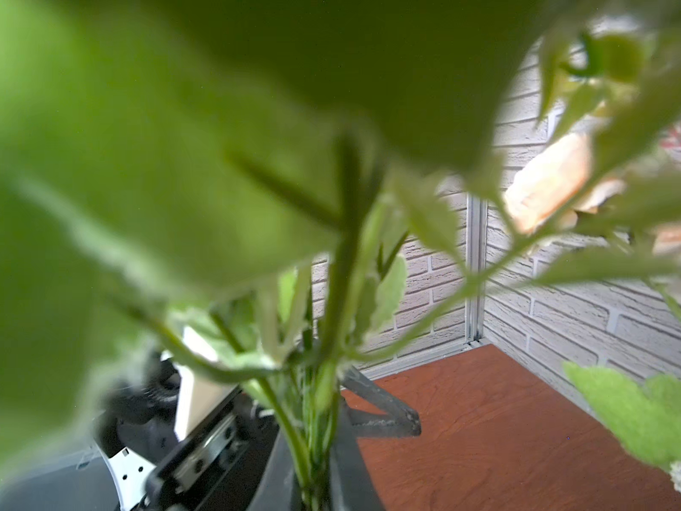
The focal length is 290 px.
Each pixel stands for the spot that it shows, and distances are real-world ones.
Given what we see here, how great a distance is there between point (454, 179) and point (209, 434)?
0.165 m

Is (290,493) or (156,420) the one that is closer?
(290,493)

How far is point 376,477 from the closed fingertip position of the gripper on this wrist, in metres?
0.546

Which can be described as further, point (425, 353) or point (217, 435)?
point (425, 353)

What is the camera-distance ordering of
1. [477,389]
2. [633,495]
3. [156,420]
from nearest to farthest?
[156,420] → [633,495] → [477,389]

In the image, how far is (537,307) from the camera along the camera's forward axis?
709mm

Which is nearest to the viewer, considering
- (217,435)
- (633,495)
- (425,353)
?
(217,435)

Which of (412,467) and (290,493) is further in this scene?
(412,467)

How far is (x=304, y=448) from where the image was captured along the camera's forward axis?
0.071 meters

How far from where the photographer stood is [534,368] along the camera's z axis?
74.3 centimetres

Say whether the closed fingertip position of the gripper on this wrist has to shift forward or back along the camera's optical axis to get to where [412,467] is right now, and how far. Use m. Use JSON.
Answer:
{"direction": "forward", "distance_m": 0.446}

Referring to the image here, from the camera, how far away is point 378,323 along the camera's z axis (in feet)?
0.252

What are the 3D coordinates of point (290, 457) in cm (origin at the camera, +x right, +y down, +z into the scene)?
(-1.2, 4.4, 6.8)

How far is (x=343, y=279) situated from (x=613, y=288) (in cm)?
69.0

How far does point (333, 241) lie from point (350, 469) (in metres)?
0.048

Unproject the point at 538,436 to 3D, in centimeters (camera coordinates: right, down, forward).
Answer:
(36.6, 31.6, 58.1)

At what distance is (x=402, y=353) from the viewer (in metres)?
0.866

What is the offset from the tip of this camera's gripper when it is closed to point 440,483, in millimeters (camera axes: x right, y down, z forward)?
(177, 313, 417)

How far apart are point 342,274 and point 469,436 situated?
66.6 centimetres

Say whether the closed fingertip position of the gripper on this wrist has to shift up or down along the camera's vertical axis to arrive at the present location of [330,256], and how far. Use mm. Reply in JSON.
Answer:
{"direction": "up", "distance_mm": 48}

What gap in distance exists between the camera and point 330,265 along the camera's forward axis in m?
0.062

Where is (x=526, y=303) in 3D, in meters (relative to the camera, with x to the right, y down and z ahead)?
(0.439, 0.107, 0.735)

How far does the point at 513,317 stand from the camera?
0.776 metres

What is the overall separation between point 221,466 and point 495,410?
2.136 ft

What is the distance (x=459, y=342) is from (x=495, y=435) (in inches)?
13.25

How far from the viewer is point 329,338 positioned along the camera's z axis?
6.8 cm

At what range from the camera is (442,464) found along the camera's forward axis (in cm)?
54.2
